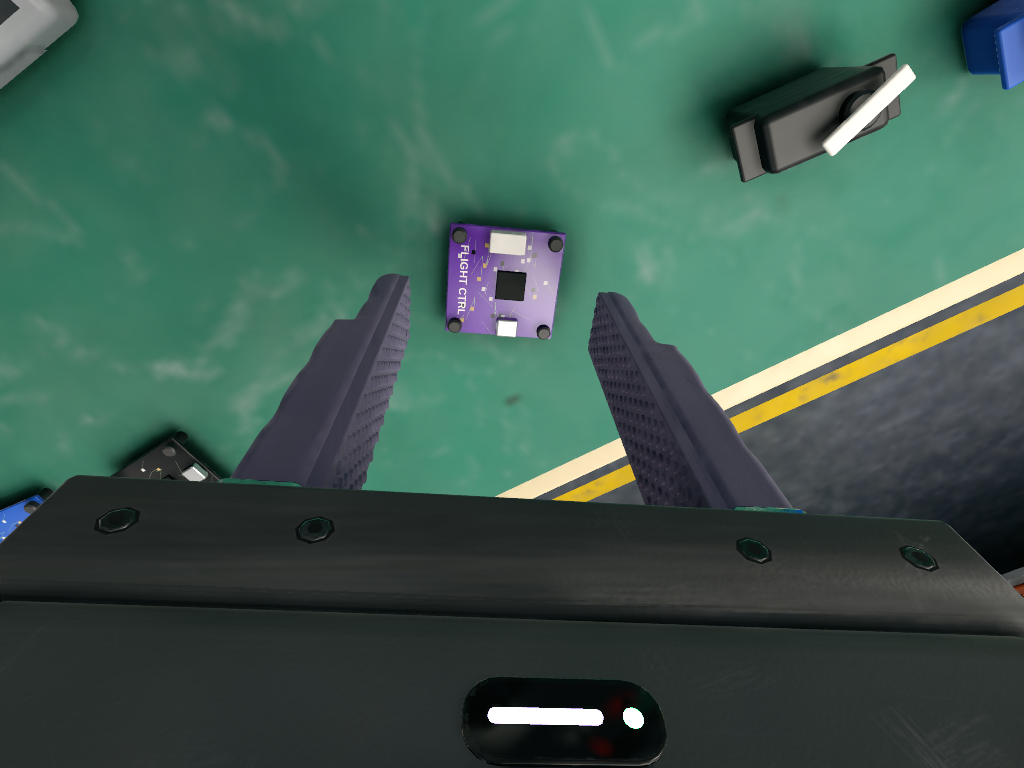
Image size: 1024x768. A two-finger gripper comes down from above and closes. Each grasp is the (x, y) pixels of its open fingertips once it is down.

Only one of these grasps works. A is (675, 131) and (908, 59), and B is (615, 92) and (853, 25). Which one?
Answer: A

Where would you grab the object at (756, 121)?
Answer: [[781, 54], [802, 173]]

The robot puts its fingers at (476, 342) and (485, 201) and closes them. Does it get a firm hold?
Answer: Yes

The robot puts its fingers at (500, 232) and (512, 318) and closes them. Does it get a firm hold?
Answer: No

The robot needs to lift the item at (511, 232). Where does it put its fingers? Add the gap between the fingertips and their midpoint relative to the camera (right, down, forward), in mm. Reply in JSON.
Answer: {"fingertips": [[421, 271], [583, 285]], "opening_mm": 69, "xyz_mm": [-4, -45, 234]}

